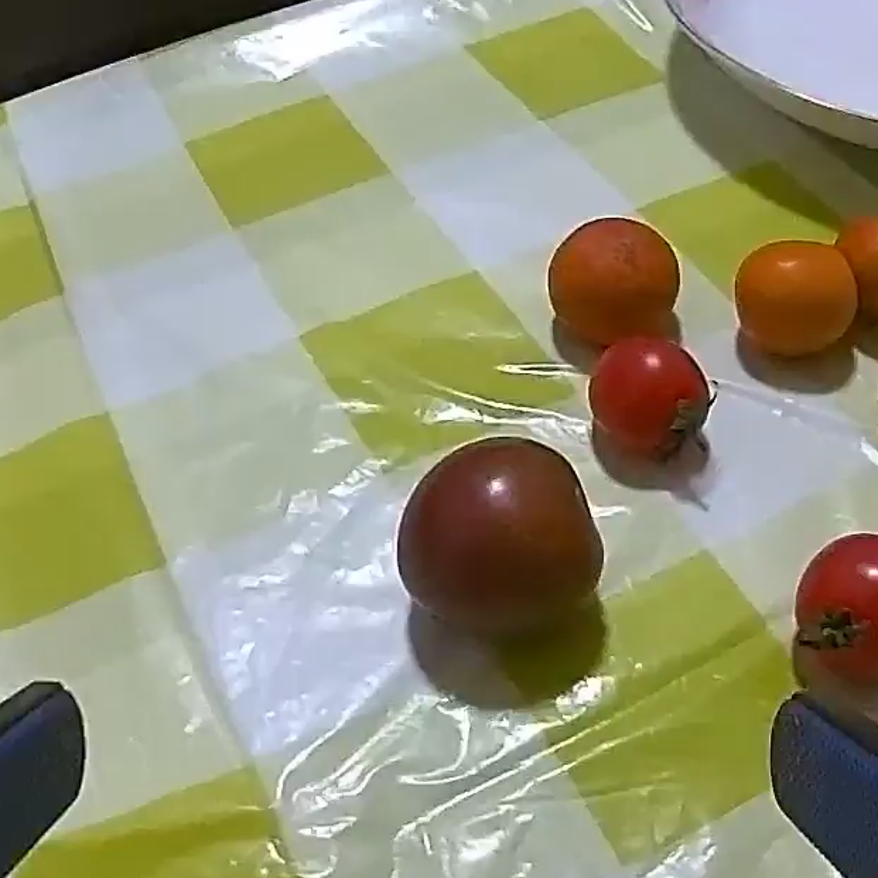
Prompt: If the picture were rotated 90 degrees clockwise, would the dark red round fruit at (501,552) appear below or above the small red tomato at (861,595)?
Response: above

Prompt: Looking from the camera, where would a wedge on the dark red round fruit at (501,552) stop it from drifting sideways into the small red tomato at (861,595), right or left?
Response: right

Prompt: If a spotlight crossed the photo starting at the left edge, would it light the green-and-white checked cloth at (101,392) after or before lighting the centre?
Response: before

